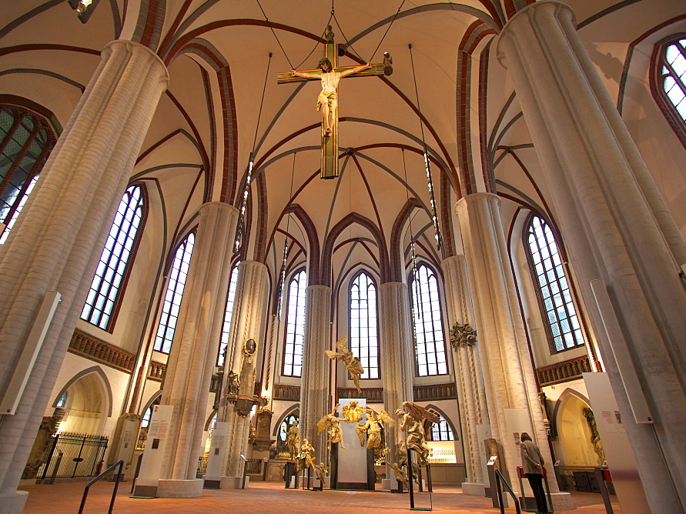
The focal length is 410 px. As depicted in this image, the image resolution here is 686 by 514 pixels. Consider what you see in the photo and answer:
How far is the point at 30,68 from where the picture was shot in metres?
10.9

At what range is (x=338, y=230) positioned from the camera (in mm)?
19094

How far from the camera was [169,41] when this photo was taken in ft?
25.3

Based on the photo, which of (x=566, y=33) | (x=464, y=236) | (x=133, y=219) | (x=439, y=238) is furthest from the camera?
(x=133, y=219)

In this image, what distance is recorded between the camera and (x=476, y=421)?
11867 millimetres

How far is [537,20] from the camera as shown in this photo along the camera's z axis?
611cm

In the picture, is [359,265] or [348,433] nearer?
[348,433]

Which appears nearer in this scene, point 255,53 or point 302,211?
point 255,53

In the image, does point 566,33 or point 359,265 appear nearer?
point 566,33

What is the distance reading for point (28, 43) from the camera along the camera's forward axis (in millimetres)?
10143

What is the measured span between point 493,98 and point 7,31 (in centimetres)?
1226

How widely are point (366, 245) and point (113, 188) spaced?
18.1 metres

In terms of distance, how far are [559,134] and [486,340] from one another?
5059 millimetres

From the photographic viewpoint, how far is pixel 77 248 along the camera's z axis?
4780 mm

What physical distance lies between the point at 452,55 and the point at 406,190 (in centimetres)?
689

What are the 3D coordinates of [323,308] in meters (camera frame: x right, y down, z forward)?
(-0.79, 2.12, 16.77)

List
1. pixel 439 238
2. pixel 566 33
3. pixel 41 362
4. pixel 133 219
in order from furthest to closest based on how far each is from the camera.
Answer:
1. pixel 133 219
2. pixel 439 238
3. pixel 566 33
4. pixel 41 362

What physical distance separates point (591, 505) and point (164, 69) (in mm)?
11806

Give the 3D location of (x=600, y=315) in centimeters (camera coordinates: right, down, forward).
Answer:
(256, 59, 415)

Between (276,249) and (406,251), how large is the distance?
6803mm

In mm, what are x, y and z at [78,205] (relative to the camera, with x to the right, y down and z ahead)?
(-3163, -610, 4838)

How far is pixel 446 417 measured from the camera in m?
19.8

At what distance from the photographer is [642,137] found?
11.2 metres
